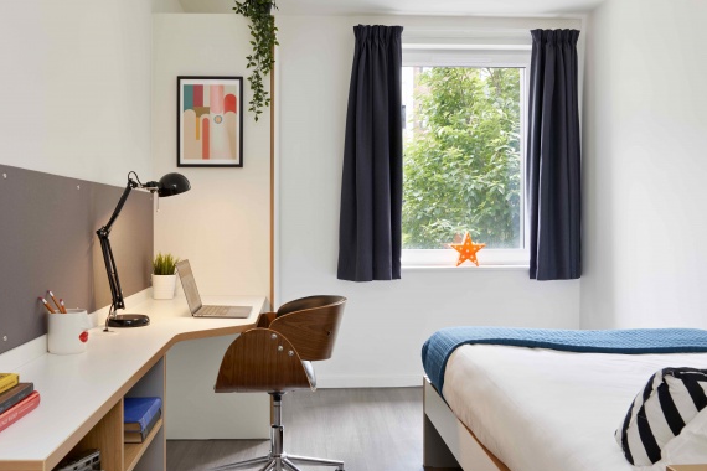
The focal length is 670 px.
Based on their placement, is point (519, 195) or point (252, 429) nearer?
point (252, 429)

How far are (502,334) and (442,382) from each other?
36 centimetres

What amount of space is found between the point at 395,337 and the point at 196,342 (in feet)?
5.60

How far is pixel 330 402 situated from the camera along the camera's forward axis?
4.32 metres

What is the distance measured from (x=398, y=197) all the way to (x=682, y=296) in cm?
183

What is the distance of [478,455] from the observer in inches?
92.9

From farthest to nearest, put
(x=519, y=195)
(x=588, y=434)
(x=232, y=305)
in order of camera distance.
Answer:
(x=519, y=195) > (x=232, y=305) > (x=588, y=434)

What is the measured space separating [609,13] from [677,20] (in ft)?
2.70

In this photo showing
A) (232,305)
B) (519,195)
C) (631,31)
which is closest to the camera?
(232,305)

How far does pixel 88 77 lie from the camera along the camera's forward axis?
2577 mm

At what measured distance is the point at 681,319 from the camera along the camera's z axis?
12.2 feet

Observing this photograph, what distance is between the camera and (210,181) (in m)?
3.67

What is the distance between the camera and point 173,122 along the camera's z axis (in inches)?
143

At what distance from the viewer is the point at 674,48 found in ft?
12.2

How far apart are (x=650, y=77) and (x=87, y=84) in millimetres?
3118

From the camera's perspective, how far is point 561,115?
4687mm

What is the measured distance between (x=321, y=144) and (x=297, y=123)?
226mm

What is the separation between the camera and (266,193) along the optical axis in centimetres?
369

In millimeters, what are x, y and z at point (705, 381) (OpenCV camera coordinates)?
(796, 330, 1561)

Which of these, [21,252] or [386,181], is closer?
[21,252]

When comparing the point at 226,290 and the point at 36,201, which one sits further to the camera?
the point at 226,290

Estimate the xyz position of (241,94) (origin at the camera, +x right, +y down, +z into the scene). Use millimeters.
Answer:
(-616, -772, 3632)

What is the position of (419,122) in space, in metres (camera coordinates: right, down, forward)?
(0.48, -0.83, 4.92)
